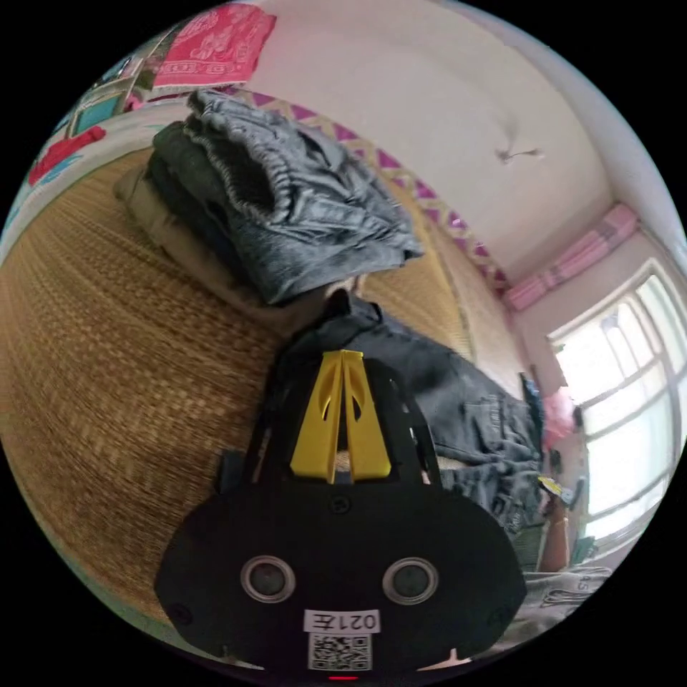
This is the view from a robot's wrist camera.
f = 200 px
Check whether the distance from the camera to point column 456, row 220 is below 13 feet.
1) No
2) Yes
2
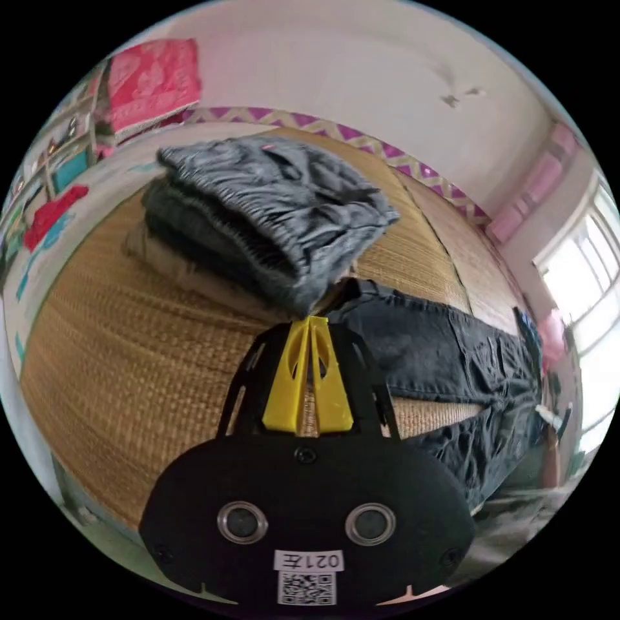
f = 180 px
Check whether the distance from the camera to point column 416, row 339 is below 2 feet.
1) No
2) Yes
2
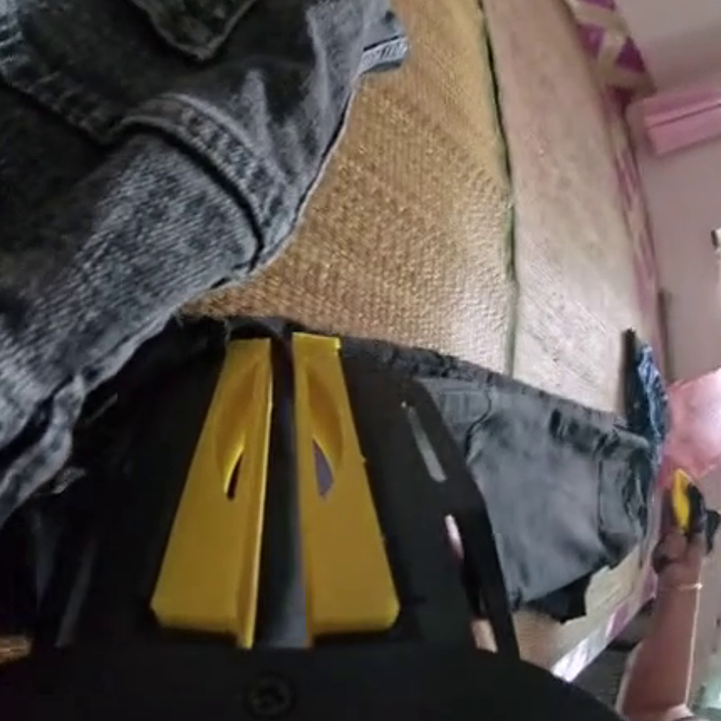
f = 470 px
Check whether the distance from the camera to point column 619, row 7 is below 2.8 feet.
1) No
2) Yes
1
